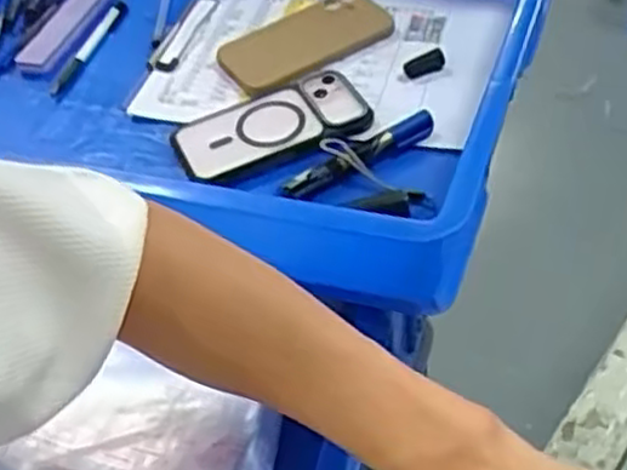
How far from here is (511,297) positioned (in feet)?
7.262

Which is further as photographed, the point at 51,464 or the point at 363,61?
the point at 363,61

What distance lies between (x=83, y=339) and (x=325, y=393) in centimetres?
12.2

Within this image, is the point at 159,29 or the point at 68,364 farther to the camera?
the point at 159,29

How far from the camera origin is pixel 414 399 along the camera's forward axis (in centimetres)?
44.1

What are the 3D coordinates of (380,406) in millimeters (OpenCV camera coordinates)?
(35, 89, 434)

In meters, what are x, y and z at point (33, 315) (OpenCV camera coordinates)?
(-0.121, 0.035, 0.372)

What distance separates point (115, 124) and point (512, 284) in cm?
163.8

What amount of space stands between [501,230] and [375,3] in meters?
1.451

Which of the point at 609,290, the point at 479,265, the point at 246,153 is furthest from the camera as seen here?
the point at 479,265

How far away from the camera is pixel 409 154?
0.649 meters

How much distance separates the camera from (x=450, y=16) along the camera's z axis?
0.772 meters

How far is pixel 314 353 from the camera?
433 millimetres

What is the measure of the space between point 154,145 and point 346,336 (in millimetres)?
328

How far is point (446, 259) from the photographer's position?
51.3cm

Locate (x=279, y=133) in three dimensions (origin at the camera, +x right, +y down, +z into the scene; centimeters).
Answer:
(-2.6, -8.0, 67.3)

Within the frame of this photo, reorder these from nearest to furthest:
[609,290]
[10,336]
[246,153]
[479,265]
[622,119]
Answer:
[10,336], [246,153], [622,119], [609,290], [479,265]

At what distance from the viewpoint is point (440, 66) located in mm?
711

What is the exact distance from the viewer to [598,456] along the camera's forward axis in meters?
0.492

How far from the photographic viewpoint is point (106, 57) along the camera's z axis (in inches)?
30.69

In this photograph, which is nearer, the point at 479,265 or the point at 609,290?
the point at 609,290

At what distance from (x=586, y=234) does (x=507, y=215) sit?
210 millimetres

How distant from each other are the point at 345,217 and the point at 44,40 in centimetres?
43.5
